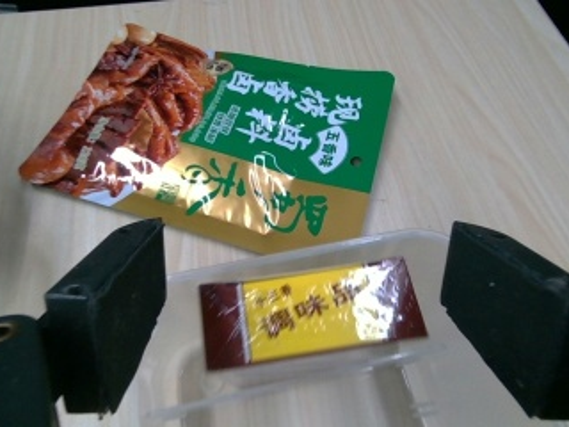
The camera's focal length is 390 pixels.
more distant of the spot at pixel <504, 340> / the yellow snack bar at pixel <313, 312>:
The yellow snack bar at pixel <313, 312>
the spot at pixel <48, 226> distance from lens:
24 cm
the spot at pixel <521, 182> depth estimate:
28 cm
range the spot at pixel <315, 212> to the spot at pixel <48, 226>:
17 cm
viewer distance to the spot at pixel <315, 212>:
25 cm
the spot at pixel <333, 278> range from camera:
11 cm
